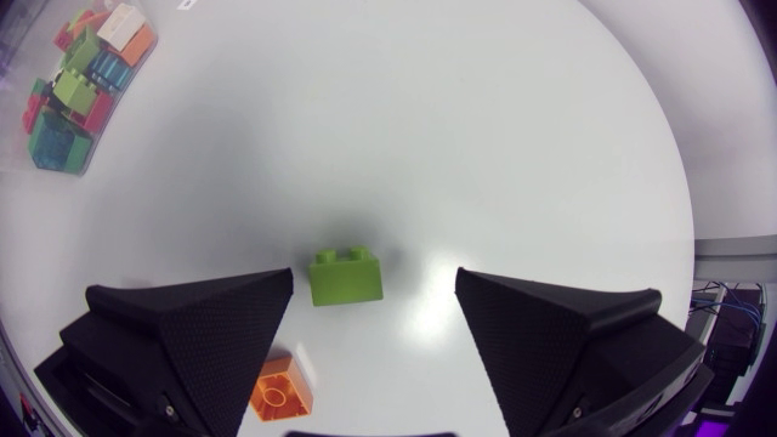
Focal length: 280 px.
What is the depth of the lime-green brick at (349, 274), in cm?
12.2
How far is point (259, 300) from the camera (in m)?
0.08
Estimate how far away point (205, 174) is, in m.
0.14
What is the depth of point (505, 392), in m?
0.06
